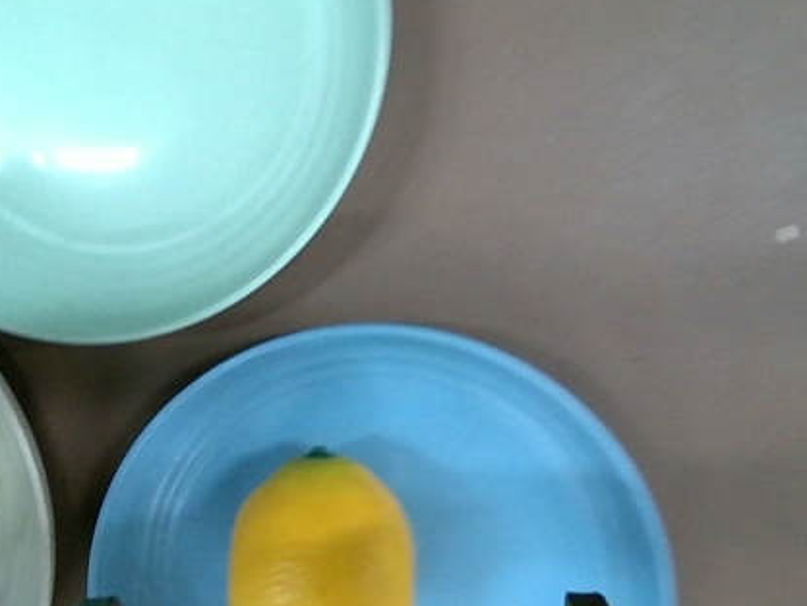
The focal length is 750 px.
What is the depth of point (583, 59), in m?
0.250
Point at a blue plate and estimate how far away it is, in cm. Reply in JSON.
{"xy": [544, 469], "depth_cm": 25.5}
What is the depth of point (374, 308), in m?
0.266
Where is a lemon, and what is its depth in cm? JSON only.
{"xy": [322, 593], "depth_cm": 21.9}
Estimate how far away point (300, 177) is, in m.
0.241
